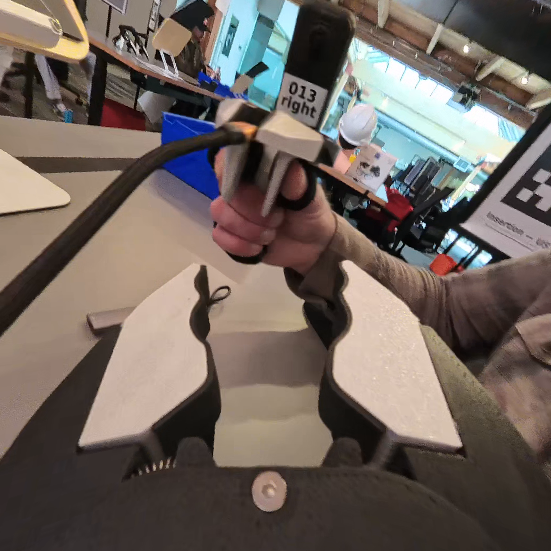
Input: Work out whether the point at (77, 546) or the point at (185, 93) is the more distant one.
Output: the point at (185, 93)
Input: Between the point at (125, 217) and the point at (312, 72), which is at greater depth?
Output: the point at (125, 217)
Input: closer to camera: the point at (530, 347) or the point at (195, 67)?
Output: the point at (530, 347)
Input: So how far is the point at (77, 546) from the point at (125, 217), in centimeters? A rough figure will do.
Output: 43 cm
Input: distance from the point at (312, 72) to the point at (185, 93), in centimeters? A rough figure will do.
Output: 281 cm
